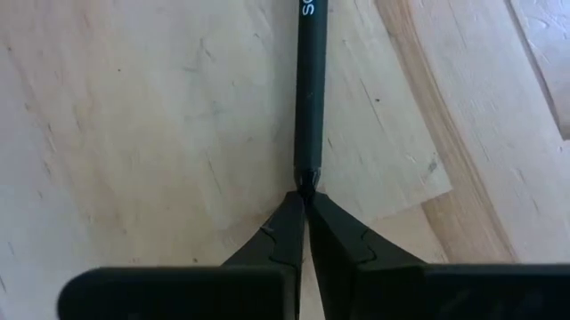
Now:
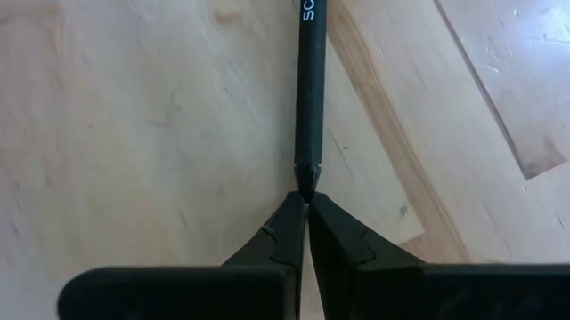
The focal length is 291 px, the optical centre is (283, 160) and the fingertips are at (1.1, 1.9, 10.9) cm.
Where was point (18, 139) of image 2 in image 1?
[49, 81]
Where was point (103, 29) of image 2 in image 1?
out of view
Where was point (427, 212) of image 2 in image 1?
[456, 169]
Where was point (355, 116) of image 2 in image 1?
[389, 69]
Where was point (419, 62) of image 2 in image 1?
[460, 15]
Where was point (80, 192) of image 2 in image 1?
[110, 137]
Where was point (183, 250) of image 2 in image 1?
[212, 204]
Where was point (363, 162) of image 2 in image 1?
[395, 116]
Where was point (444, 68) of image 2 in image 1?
[487, 21]
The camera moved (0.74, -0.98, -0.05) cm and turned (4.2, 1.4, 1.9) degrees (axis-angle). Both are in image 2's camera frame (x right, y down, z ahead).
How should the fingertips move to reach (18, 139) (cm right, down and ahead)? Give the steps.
In image 1: (49, 81)
Lens distortion: small
Corrected for the turn = (49, 81) rotated by (-4.2, -1.4, -1.9) degrees = (39, 110)
Parallax in y = 110 − 139 = -29 px
Pixels from centre = 110 − 160 = -50 px
Depth = (focal length × move down − pixels from centre × move ahead) ÷ parallax = (291 × (-0.98) − (-50) × (-0.05)) ÷ (-29) = (-285.18 − 2.5) ÷ (-29) = -287.68 ÷ (-29) = 9.9 cm
Right of the camera ≈ -9.2 cm
Down from the camera ≈ -0.7 cm
From the fingertips = (right, down, depth) − fingertips = (-9.2, -0.7, 9.9) − (1.1, 1.9, 10.9) = (-10.3, -2.6, -1.0) cm
Between the fingers? no
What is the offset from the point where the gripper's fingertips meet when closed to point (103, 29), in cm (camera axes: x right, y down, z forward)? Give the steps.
In image 1: out of view, so can't triangulate
Depth by eye ≈ 10.1 cm
Right of the camera = (x − centre x) × depth ÷ focal length = (103 − 283) × 10.1 ÷ 291 = -6.2 cm
Down from the camera = (y − centre y) × depth ÷ focal length = (29 − 160) × 10.1 ÷ 291 = -4.5 cm
From the fingertips = (right, down, depth) − fingertips = (-6.2, -4.5, 10.1) − (1.1, 1.9, 10.9) = (-7.3, -6.4, -0.8) cm
Between the fingers? no
